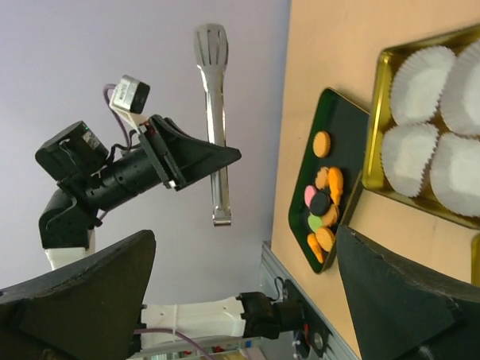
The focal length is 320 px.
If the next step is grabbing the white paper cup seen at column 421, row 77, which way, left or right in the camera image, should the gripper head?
right

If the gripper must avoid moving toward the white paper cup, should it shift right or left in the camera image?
left

